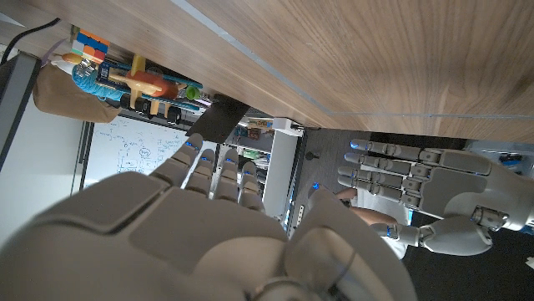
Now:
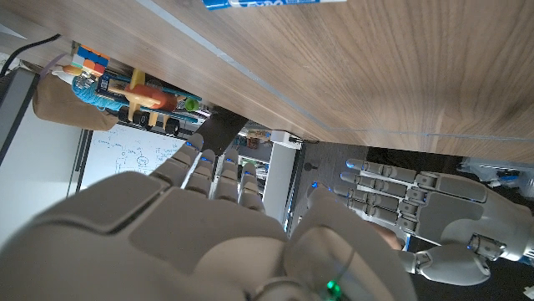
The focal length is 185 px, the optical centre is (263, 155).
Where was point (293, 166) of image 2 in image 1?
[294, 155]
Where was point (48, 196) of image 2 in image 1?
[54, 188]
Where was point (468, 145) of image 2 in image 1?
[471, 125]
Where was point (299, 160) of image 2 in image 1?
[300, 148]
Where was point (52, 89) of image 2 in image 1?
[52, 80]
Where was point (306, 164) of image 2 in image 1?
[308, 153]
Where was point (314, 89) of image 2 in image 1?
[317, 69]
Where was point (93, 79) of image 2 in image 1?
[94, 67]
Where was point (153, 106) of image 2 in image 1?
[154, 94]
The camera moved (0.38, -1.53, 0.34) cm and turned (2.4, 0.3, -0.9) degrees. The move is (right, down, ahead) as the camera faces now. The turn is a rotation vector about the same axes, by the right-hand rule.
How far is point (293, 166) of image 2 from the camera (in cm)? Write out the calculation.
In image 1: (294, 155)
Lens distortion: small
Corrected for the turn = (294, 155) rotated by (-2.4, -0.3, 0.9) degrees = (293, 163)
Disparity in y = 163 - 166 = -3 px, too small to triangulate
Depth by eye: about 203.0 cm
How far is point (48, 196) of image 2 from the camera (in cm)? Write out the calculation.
In image 1: (54, 188)
Lens distortion: small
Corrected for the turn = (54, 188) rotated by (-2.4, -0.3, 0.9) degrees = (50, 193)
Disparity in y = 193 - 196 = -3 px, too small to triangulate
Depth by eye: about 145.6 cm
